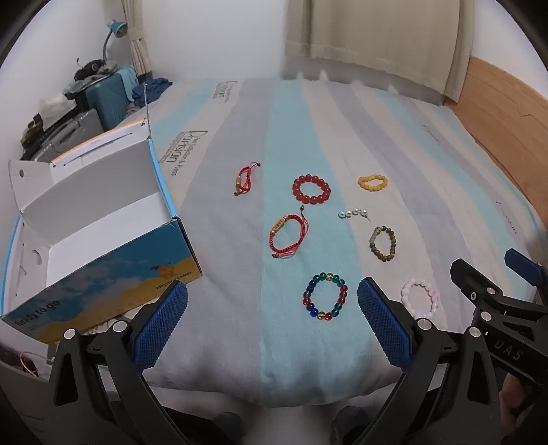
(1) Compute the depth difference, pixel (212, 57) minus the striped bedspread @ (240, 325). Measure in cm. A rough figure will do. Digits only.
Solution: 66
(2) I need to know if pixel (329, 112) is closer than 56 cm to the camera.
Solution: No.
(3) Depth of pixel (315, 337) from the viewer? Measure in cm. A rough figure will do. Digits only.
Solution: 22
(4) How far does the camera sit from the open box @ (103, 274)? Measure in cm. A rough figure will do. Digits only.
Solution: 16
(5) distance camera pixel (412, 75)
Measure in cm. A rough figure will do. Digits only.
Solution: 82
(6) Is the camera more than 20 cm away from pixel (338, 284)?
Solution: Yes.
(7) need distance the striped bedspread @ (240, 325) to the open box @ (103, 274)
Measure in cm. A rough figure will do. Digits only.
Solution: 17
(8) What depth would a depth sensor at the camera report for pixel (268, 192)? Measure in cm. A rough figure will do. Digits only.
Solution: 38
